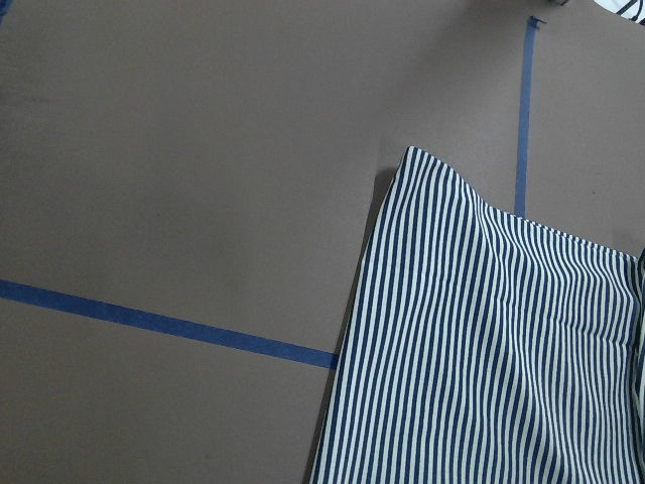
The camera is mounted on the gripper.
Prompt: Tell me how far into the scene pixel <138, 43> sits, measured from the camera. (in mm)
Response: Approximately 326 mm

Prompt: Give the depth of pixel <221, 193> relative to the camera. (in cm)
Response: Approximately 31.3 cm

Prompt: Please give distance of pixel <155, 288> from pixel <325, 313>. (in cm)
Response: Approximately 10.8 cm

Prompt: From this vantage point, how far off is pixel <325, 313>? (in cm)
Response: Approximately 31.1 cm

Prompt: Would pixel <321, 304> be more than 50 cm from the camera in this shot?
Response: No

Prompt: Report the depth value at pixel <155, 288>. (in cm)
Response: Approximately 28.6 cm

